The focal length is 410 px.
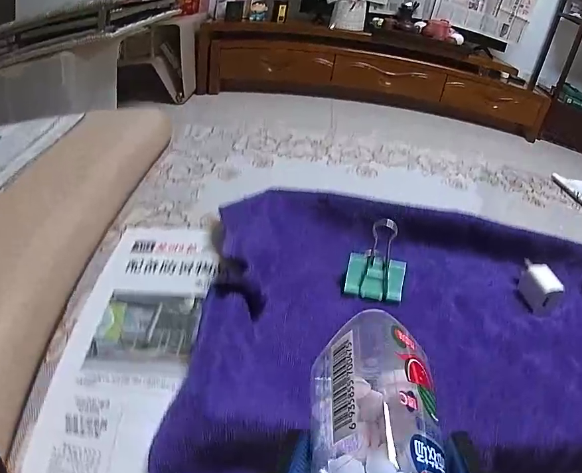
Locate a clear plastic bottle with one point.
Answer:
(380, 461)

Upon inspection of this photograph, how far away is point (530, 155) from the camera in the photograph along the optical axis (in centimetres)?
178.8

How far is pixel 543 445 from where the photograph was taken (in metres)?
0.16

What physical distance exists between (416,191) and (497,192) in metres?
0.12

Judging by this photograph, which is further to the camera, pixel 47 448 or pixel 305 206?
pixel 305 206

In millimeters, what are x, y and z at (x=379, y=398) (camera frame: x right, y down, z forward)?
(21, 39, 91)

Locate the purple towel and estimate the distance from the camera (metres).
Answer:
[450,355], 0.241 metres

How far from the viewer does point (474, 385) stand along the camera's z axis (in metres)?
0.22

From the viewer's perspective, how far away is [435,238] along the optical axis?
327 millimetres

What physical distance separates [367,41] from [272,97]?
52.8 cm

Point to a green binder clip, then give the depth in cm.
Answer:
[375, 274], 27.9 cm

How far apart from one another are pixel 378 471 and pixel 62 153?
0.42 m

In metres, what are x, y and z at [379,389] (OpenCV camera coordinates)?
(0.021, 0.037, 0.093)

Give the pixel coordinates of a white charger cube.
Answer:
(539, 288)

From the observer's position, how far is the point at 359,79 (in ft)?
6.27

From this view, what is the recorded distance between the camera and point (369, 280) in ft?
0.92

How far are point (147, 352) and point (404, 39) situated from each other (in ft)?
6.38

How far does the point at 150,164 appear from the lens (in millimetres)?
441

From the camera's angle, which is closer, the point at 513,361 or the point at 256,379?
the point at 256,379

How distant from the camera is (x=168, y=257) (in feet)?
1.03

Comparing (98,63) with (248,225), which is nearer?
(248,225)
